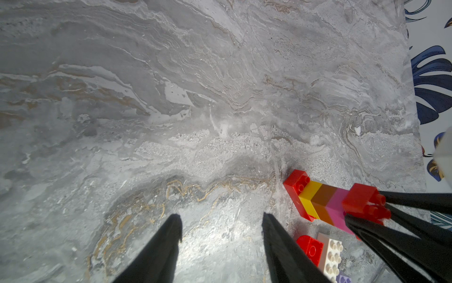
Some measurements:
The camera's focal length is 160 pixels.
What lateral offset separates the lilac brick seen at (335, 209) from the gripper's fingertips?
My estimate is 129 mm right.
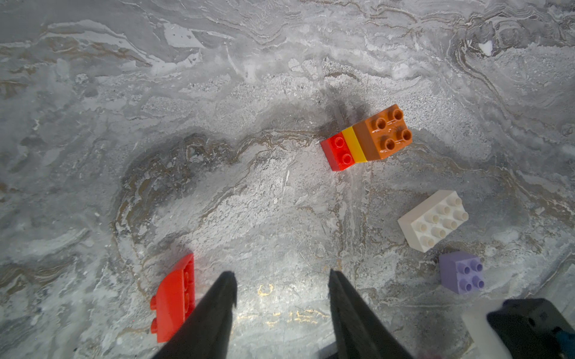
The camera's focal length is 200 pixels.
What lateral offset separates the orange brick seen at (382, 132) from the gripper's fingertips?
My estimate is 78 mm right.
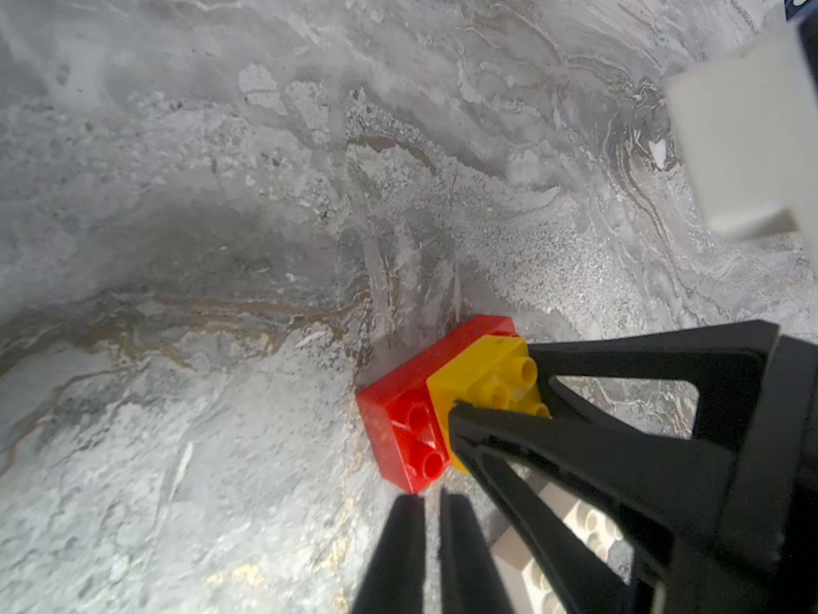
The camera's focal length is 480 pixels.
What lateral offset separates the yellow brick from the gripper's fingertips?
My estimate is 19 mm right.
